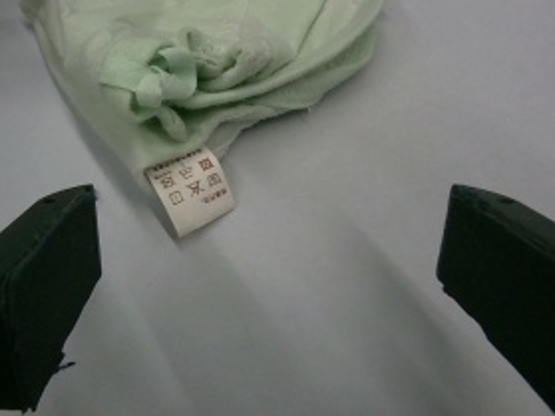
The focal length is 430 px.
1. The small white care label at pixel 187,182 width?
2.0 cm
